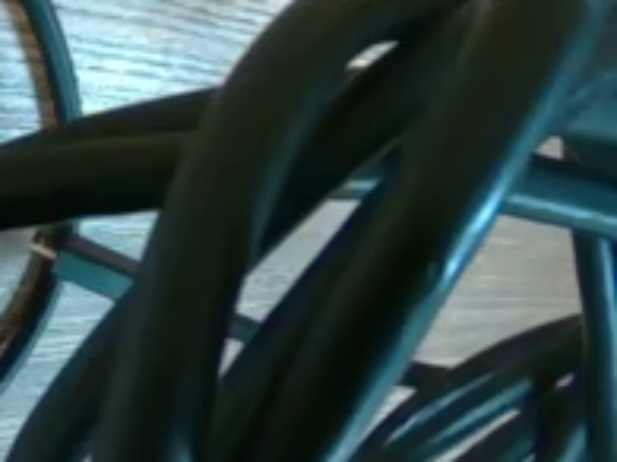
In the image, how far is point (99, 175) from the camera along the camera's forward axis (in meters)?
0.087

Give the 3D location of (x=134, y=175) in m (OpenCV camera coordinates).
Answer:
(-0.015, -0.005, 0.086)

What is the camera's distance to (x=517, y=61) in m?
0.078

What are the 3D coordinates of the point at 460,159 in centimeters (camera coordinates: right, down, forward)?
(1.0, -0.5, 7.6)

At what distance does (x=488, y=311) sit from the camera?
41.0cm

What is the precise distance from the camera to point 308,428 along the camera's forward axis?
74 millimetres

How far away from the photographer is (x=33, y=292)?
0.739 ft

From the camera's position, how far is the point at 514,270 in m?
0.415

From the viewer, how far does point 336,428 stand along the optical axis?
74 millimetres

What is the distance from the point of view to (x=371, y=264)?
0.074 meters

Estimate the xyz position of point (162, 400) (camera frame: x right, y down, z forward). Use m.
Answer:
(-0.010, 0.011, 0.067)

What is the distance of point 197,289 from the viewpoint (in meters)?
0.071
